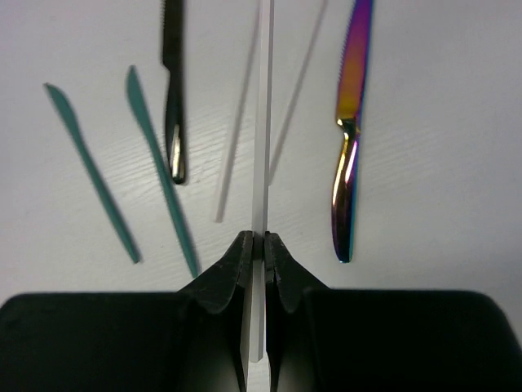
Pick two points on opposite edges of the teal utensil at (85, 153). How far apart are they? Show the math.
Actual span ≈ 18.1 cm
Edge pixels: (52, 85), (138, 261)
Apparent span = sqrt((138 - 52)^2 + (261 - 85)^2) = 196 px
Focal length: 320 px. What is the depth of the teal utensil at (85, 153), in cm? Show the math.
Depth = focal length * actual span / apparent span = 320 * 18.1 / 196 = 29.6 cm
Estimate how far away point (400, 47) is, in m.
0.23
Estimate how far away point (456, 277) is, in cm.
21.9
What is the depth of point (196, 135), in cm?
26.2
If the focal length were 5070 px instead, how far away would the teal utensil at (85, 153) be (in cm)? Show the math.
Depth = focal length * actual span / apparent span = 5070 * 18.1 / 196 = 468.2 cm
